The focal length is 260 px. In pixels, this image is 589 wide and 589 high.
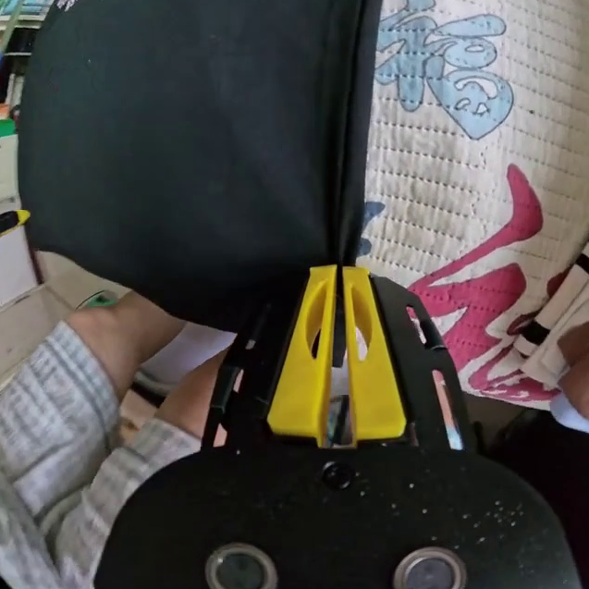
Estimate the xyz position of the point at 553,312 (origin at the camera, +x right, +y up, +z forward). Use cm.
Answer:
(20.4, -1.9, 14.2)

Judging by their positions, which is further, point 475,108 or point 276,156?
point 276,156

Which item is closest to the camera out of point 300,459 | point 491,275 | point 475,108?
point 300,459

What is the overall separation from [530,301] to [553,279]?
0.092 feet

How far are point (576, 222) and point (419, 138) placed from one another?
14.6cm

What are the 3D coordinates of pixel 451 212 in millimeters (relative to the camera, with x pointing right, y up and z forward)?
(109, 58, 155)

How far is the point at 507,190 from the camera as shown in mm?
133

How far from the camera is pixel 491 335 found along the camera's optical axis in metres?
0.183

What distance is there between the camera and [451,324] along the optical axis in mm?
190

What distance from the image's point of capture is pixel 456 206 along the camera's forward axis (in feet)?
0.499

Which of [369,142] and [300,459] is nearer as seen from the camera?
[300,459]

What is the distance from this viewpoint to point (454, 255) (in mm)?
167

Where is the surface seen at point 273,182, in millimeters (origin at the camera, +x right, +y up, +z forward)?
(-18, 84, 190)

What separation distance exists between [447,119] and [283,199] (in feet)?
0.436

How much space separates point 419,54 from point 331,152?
0.314 ft

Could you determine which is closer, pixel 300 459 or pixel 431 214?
pixel 300 459

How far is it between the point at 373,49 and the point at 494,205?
0.140m

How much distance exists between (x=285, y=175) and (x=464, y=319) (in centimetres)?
18.5

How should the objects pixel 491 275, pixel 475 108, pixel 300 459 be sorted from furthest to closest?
1. pixel 491 275
2. pixel 475 108
3. pixel 300 459

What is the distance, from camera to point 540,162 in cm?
11.5

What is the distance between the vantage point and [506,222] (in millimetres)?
143

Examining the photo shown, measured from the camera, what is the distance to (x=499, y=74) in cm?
9.9

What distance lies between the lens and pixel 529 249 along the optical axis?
0.473 ft
